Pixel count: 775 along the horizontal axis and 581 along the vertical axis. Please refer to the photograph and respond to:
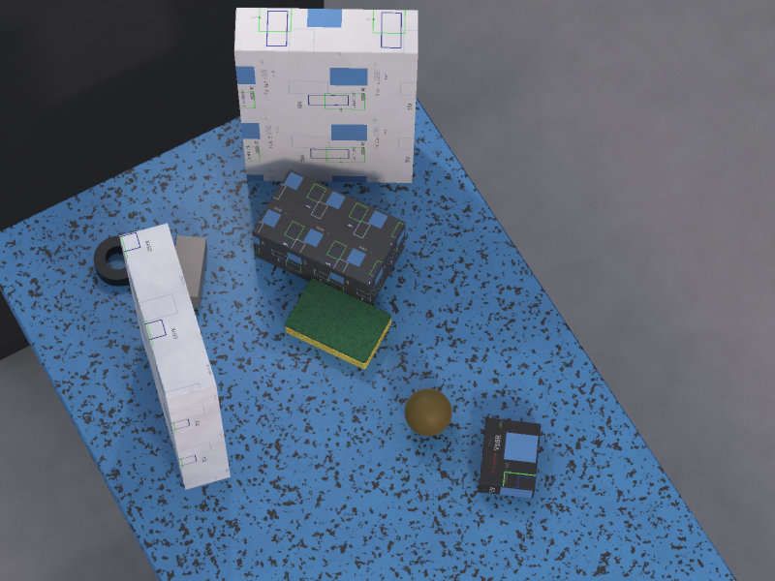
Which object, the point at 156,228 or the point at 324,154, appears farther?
the point at 324,154

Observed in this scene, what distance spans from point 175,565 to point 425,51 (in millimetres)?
1399

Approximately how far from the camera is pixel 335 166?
2.689 metres

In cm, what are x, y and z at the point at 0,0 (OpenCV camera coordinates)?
(-46.8, -35.1, 261.6)

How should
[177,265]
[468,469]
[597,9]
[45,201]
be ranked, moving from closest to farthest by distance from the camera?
[177,265]
[468,469]
[45,201]
[597,9]

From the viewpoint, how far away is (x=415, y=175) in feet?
8.964

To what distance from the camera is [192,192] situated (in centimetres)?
271.8

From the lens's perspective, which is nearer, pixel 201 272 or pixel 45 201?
pixel 201 272

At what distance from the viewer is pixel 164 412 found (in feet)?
8.380

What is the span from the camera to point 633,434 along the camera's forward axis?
8.481ft

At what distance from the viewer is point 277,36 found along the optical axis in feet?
8.053

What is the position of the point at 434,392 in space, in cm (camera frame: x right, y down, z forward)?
(5.5, 12.0, 255.0)

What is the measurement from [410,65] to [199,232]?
0.390 metres

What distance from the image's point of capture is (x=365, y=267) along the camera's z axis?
2.598 m

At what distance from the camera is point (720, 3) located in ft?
12.183

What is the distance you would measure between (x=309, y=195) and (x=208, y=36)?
1.313 feet

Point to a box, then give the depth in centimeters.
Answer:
[176,355], 231.5 centimeters

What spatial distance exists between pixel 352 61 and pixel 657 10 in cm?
135.7
